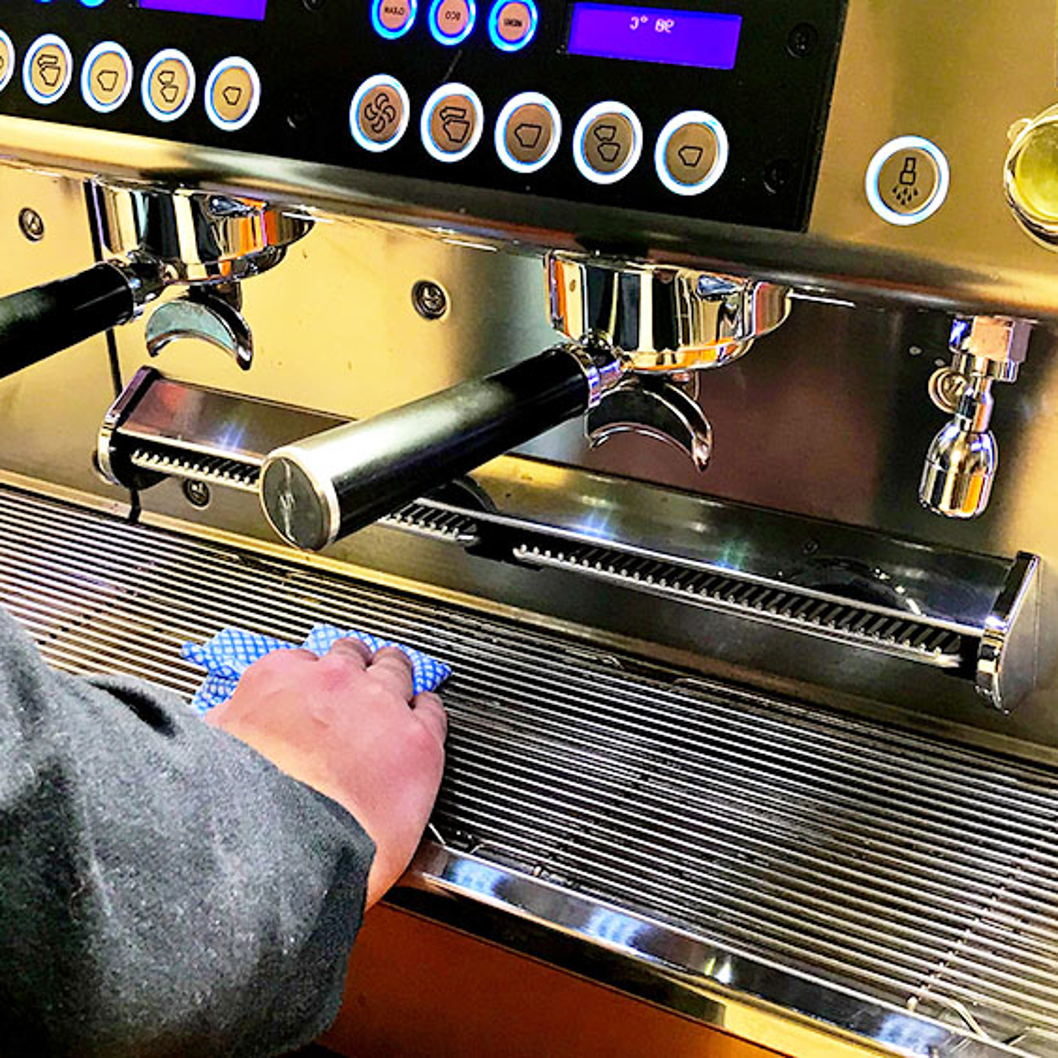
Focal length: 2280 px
Q1. how wide the metal grille at (760,600) is?
A1. 1.3 centimeters

Q2. Not the length, the width: how wide is the black plastic grip at (416,448)?
A2. 2.6 centimeters

Q3. How far are the cleaning cloth at (258,645) and the metal grille at (760,600) from each other?
A3. 19.3 centimeters

